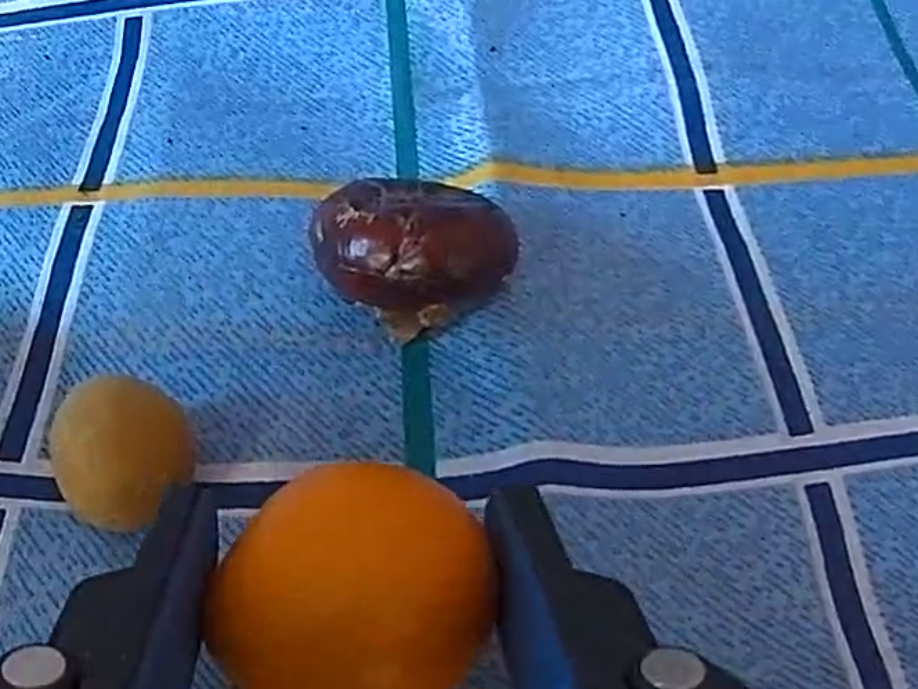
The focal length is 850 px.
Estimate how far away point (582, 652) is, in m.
0.07
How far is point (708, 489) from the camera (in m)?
0.14
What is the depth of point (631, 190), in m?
0.19
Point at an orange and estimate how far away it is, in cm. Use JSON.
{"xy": [353, 602], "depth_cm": 9.0}
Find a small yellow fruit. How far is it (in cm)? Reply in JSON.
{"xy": [122, 450], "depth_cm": 13.2}
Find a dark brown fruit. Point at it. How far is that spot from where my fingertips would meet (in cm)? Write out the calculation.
Where the fingertips would meet: at (351, 521), depth ≈ 12.9 cm
Dark brown fruit: at (415, 242), depth ≈ 15.2 cm
Ahead = object depth − fingertip depth = 15.2 − 12.9 = 2.3 cm
Right of the fingertips ≈ 1.2 cm
Down from the fingertips ≈ -4.4 cm
Straight-line distance = √(ahead² + right² + down²) = √(2.3² + 1.2² + (-4.4)²) = 5.1 cm
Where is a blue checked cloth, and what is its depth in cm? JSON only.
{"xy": [751, 56], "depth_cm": 20.7}
